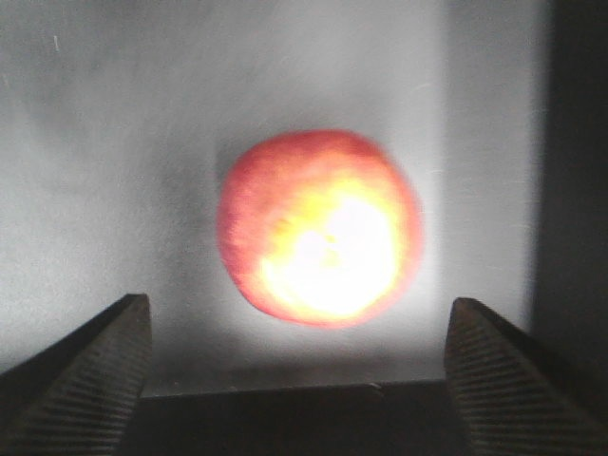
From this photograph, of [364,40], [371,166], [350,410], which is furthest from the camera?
[350,410]

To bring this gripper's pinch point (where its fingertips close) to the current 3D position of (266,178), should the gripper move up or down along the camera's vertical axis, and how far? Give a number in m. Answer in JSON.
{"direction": "up", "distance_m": 0.042}

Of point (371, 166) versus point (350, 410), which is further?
point (350, 410)

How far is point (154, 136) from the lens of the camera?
0.213 m

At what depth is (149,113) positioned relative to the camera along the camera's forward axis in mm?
210

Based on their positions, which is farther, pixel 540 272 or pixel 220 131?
pixel 540 272

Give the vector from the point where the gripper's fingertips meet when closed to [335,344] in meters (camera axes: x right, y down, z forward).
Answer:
(0.015, 0.038, 0.123)

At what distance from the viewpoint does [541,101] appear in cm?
21.5

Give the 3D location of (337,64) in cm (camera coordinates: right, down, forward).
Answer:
(1.4, -6.6, 20.9)

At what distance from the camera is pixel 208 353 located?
24.0cm

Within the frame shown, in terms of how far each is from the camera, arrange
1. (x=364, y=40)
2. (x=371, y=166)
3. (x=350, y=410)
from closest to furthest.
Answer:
(x=371, y=166)
(x=364, y=40)
(x=350, y=410)

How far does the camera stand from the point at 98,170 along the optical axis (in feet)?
0.705

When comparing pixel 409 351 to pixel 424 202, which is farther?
pixel 409 351

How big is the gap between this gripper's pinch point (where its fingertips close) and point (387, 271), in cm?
5.3

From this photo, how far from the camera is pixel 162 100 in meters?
0.209

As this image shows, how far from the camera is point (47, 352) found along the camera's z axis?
0.285ft

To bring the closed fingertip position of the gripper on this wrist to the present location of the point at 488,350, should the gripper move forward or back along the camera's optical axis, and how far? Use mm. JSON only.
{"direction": "back", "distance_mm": 20}

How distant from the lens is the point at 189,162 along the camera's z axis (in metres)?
0.216

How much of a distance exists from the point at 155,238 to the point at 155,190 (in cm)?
2.3

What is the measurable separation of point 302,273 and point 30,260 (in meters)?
0.141

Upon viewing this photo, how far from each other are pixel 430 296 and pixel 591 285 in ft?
0.229

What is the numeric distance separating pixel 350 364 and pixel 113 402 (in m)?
0.165

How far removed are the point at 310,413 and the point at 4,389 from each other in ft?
0.580

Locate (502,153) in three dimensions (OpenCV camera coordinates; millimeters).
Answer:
(91, -28, 222)

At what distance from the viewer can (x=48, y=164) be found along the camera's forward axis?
0.213 m

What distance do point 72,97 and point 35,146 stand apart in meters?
0.028

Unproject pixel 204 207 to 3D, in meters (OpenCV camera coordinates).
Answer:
(-0.047, -0.002, 0.221)
